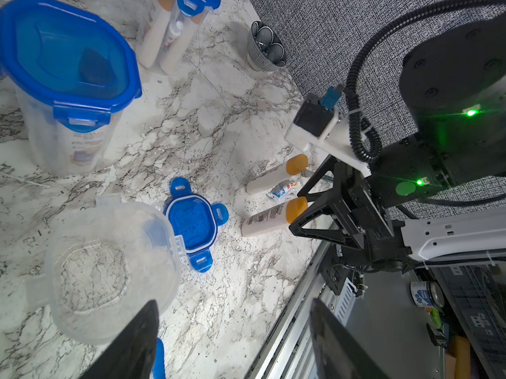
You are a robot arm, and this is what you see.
Would the gripper have to move left or right to meet the white bottle at (292,167)?

Right.

Would the gripper have to move left or right to meet the blue-lidded tub at (64,55)?

Left.

Depth to the white bottle at (292,167), please. In centimeters, please. Roughly is fine.

33 centimetres.

